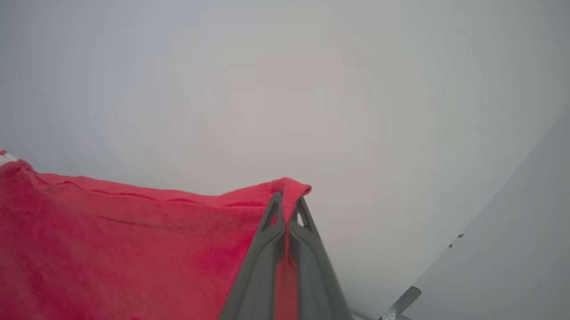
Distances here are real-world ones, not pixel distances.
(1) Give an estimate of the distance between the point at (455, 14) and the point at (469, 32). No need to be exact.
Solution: 3 centimetres
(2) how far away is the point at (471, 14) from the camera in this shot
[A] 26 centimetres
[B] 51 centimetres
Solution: A
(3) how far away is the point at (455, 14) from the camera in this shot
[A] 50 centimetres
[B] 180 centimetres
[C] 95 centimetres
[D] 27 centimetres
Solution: D
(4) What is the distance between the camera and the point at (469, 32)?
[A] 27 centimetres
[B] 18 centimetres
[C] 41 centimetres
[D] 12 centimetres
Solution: A
